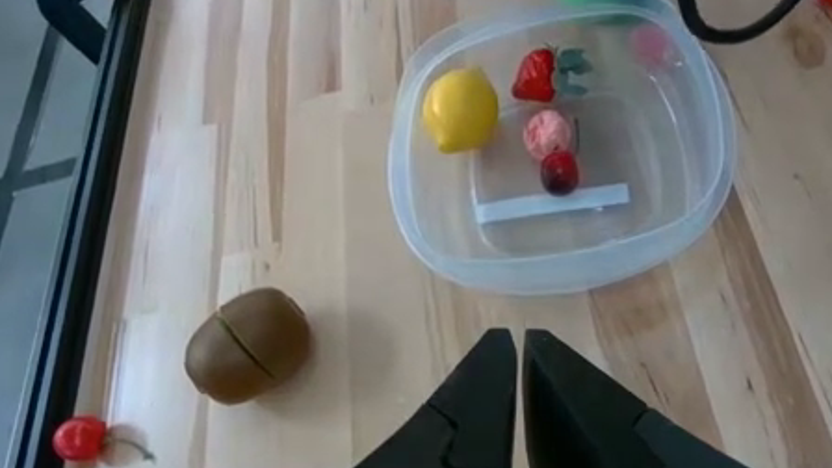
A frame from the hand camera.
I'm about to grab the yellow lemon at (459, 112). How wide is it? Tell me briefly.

Around 4.4cm across.

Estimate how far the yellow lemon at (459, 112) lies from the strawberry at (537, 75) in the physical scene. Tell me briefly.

They're about 5.0cm apart.

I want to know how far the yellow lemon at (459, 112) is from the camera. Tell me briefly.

34.2cm or so.

